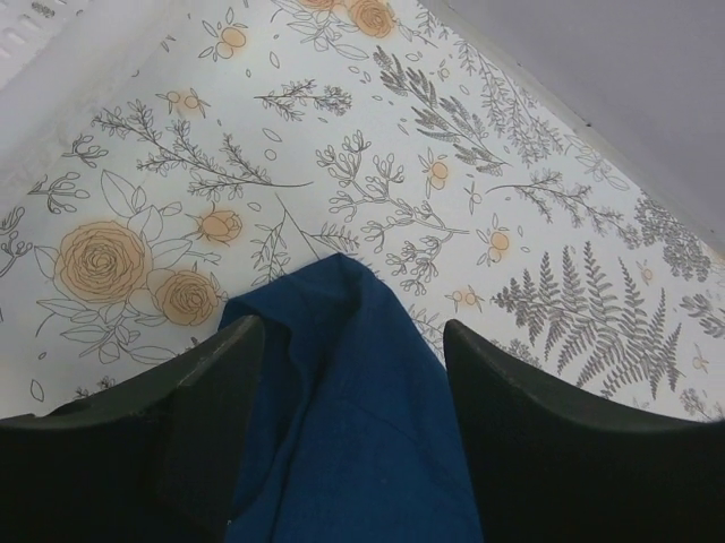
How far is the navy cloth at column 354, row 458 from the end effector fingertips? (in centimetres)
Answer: 10.1 centimetres in a straight line.
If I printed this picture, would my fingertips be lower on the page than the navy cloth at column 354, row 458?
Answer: No.
